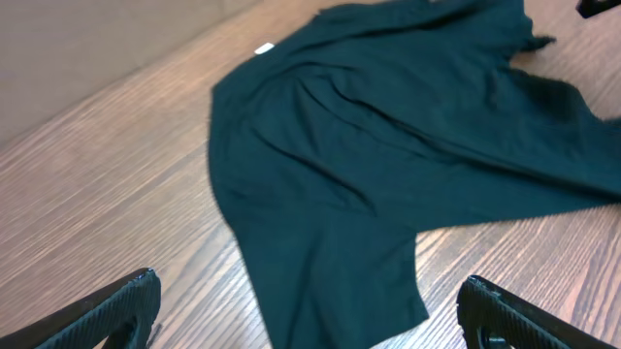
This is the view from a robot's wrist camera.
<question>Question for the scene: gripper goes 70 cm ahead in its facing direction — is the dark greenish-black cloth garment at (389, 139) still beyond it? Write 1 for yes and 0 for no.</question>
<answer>0</answer>
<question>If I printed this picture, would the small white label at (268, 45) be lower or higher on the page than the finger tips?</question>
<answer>higher</answer>
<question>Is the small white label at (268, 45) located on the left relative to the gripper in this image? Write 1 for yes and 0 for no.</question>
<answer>1</answer>
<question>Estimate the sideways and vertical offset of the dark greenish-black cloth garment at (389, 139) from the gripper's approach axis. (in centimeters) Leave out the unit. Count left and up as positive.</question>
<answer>-9, -5</answer>
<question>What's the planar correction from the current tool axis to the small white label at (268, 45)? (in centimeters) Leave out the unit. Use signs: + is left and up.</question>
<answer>6, 4</answer>
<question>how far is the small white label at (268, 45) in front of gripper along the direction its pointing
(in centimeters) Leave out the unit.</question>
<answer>41</answer>
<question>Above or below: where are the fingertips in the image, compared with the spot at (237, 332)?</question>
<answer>above</answer>
